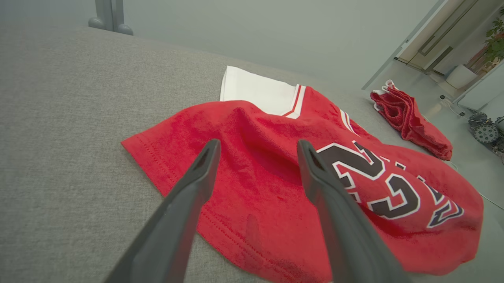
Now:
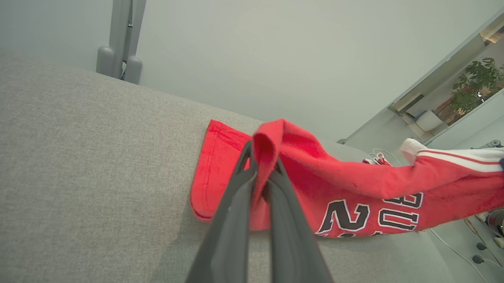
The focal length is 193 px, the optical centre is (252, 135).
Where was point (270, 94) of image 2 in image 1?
[266, 47]
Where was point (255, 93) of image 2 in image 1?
[250, 48]
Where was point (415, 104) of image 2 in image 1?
[443, 60]
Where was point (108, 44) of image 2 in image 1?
[97, 15]
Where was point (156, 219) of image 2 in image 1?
[115, 118]
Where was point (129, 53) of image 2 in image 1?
[117, 22]
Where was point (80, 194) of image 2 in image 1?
[40, 96]
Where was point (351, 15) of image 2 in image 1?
out of view
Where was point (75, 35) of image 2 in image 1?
[65, 11]
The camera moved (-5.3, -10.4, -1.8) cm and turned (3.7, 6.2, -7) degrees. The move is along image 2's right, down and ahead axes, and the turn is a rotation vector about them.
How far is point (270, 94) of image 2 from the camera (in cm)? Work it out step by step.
Match in image 1: (266, 47)
Lens distortion: small
With the camera's turn undone = (266, 47) rotated by (-3.7, -6.2, 7) degrees = (255, 63)
Disparity in y = 63 − 94 = -31 px
Pixels from centre = 63 − 135 = -72 px
Depth = (focal length × move down − pixels from centre × move ahead) / disparity = (193 × (-10.4) − (-72) × (-1.8)) / (-31) = (-2007.2 − 129.6) / (-31) = -2136.8 / (-31) = 68.9 cm
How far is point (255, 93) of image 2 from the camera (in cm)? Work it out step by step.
Match in image 1: (250, 48)
Lens distortion: small
With the camera's turn undone = (250, 48) rotated by (-3.7, -6.2, 7) degrees = (239, 61)
Disparity in y = 61 − 93 = -32 px
Pixels from centre = 61 − 135 = -74 px
Depth = (focal length × move down − pixels from centre × move ahead) / disparity = (193 × (-10.4) − (-74) × (-1.8)) / (-32) = (-2007.2 − 133.2) / (-32) = -2140.4 / (-32) = 66.9 cm
